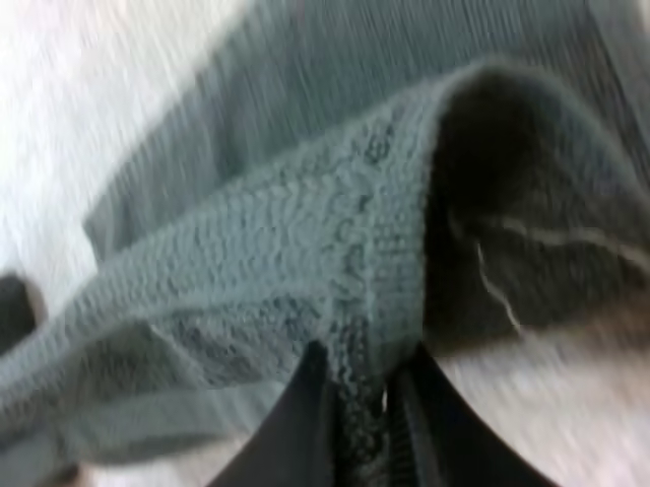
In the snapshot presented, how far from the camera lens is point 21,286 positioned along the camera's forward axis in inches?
16.92

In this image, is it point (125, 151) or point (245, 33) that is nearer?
point (245, 33)

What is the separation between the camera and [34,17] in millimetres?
352

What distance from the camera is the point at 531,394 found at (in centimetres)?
17.0

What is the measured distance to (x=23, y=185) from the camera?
1.316 feet

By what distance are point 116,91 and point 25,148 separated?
122 mm

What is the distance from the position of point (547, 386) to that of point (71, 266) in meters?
0.300

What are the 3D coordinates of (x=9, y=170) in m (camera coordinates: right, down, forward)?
(-0.214, -0.055, 0.414)

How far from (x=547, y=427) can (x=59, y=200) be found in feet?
1.013

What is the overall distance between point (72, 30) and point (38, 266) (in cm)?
16.0

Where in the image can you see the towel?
(335, 233)

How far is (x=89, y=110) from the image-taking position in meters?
0.326

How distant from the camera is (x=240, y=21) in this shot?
9.14 inches

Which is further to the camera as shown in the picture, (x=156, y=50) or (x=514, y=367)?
(x=156, y=50)

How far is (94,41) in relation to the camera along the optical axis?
1.016 ft

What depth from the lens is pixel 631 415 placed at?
0.151 meters

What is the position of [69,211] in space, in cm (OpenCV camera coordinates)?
(-15.3, -2.4, 36.3)

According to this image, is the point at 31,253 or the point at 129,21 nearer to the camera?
the point at 129,21
